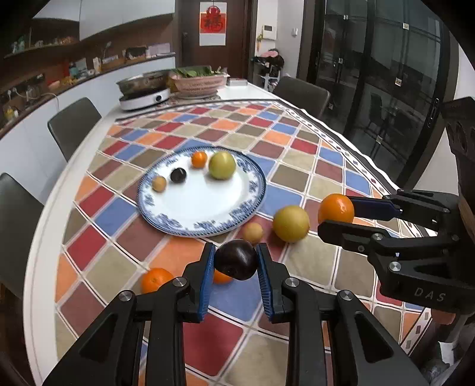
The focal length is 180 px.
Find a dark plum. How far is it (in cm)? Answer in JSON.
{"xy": [235, 259], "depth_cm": 10.5}
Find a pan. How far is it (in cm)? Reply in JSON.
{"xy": [143, 84], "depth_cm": 56.0}
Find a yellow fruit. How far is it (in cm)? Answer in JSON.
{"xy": [291, 223], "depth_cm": 21.2}
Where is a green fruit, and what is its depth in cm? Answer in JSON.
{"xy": [221, 165], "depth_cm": 29.5}
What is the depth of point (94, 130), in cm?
52.9
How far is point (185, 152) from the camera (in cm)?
36.0
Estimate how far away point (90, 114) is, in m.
0.65
